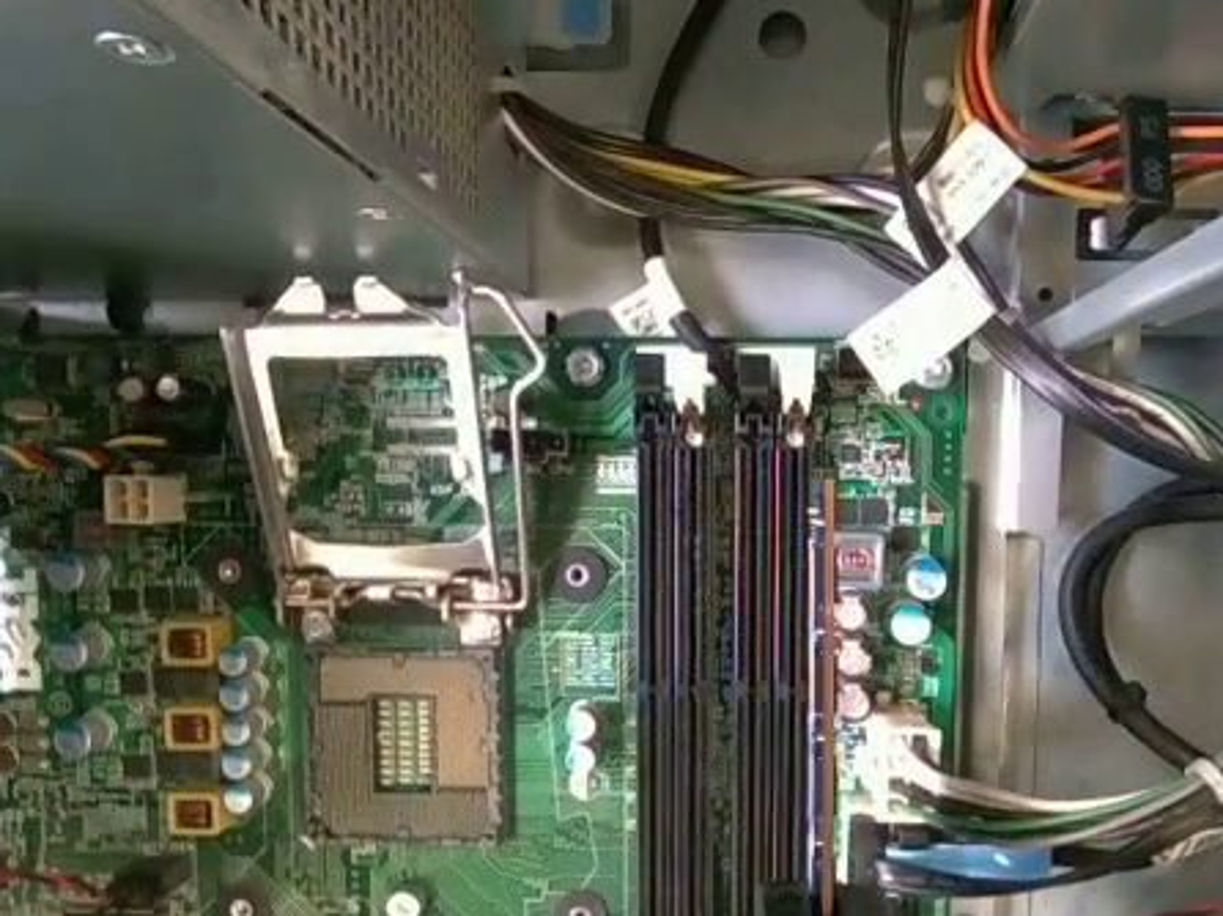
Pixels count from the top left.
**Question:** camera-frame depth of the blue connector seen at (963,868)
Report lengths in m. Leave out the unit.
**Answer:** 0.22

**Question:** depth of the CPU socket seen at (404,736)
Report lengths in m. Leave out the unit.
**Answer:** 0.23

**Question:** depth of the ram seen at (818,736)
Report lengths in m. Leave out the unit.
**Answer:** 0.22

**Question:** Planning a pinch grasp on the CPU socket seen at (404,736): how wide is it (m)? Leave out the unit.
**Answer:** 0.04

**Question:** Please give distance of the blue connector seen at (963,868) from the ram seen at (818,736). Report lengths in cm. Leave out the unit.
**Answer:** 4

